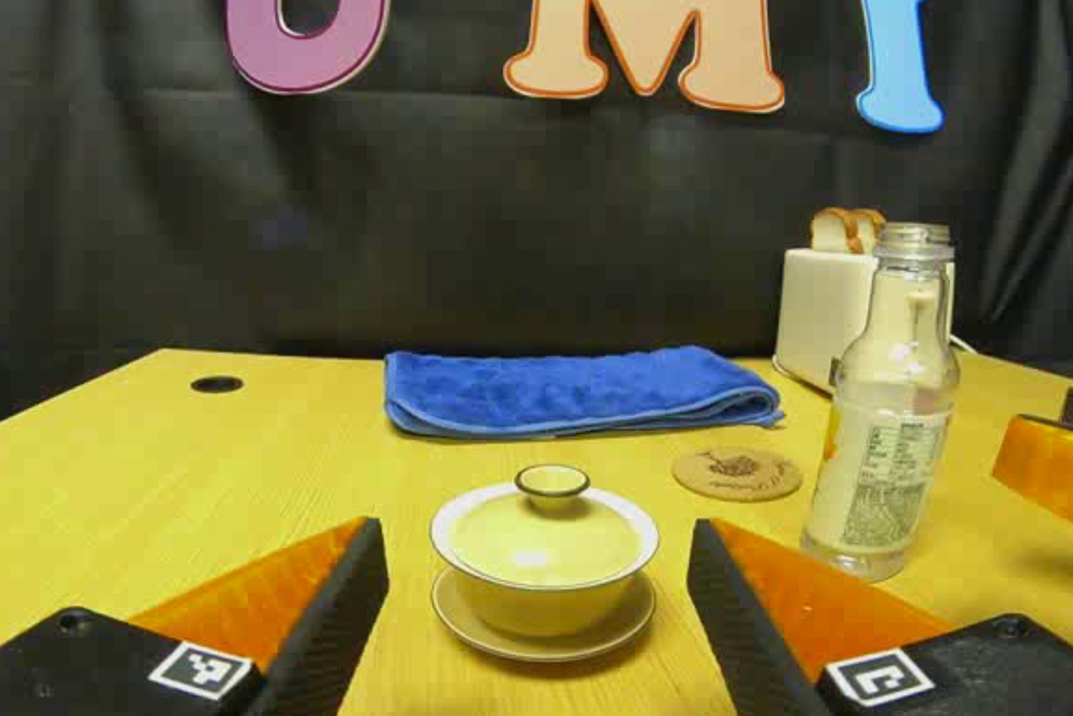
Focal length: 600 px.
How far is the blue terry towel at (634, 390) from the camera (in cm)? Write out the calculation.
Real size: about 31.4 cm
Edges: (386, 397), (770, 387)
Size in the image = sqrt((770 - 386)^2 + (397 - 387)^2) = 384 px
Distance from the camera = focal length * real size / size in the image = 600 * 31.4 / 384 = 49.1 cm
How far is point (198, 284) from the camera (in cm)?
62.5
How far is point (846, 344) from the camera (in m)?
0.50
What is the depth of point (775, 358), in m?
0.67
